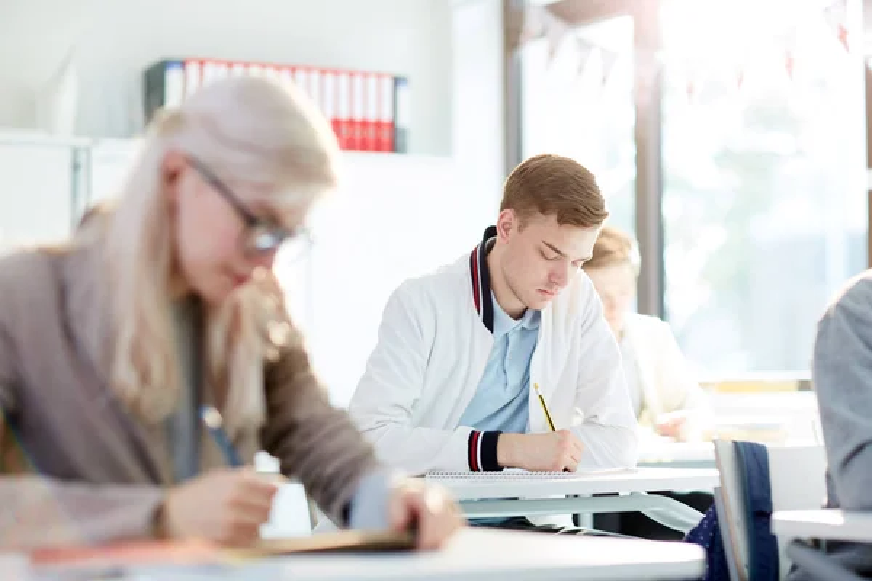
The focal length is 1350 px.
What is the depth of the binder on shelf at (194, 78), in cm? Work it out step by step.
Edge pixels: (194, 59), (192, 94)
Real size ≈ 14.0 cm
Apparent size = sqrt((194 - 192)^2 + (94 - 59)^2) = 35 px
Depth = focal length * real size / apparent size = 1350 * 14.0 / 35 = 540.0 cm
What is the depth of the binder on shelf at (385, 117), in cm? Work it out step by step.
Edge pixels: (386, 73), (386, 149)
Real size ≈ 31.9 cm
Apparent size = 149 - 73 = 76 px
Depth = focal length * real size / apparent size = 1350 * 31.9 / 76 = 566.6 cm
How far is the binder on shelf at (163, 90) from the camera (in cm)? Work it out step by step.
Edge pixels: (152, 64), (151, 119)
Real size ≈ 21.4 cm
Apparent size = sqrt((152 - 151)^2 + (119 - 64)^2) = 55 px
Depth = focal length * real size / apparent size = 1350 * 21.4 / 55 = 525.3 cm
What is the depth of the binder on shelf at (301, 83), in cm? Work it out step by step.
Edge pixels: (304, 68), (305, 94)
Real size ≈ 10.4 cm
Apparent size = sqrt((305 - 304)^2 + (94 - 68)^2) = 26 px
Depth = focal length * real size / apparent size = 1350 * 10.4 / 26 = 540.0 cm
